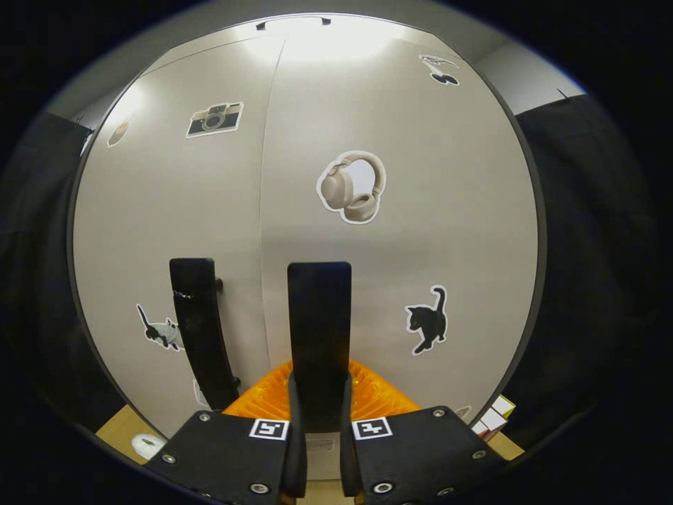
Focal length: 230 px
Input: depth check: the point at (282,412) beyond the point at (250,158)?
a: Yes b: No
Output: b
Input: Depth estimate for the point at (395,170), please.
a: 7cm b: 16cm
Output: b
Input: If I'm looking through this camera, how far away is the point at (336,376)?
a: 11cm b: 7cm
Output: a
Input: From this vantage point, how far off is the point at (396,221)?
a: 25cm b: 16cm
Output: b
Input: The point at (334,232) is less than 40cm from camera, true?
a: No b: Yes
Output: b
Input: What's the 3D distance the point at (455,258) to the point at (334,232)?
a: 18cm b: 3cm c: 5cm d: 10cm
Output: d
